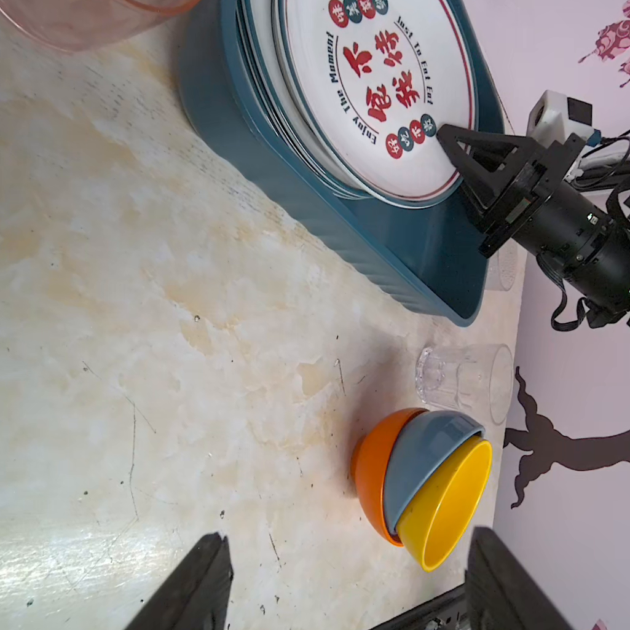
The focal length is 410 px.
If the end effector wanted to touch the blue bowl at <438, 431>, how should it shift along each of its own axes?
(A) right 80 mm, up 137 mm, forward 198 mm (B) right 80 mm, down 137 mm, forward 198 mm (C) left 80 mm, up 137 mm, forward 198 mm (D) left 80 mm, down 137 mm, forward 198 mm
B
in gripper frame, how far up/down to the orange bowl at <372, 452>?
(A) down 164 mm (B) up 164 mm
A
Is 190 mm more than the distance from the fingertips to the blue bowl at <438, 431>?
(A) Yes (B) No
B
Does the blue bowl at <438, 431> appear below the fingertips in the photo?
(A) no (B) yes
A
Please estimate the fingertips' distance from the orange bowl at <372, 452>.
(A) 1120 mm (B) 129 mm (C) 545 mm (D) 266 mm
D
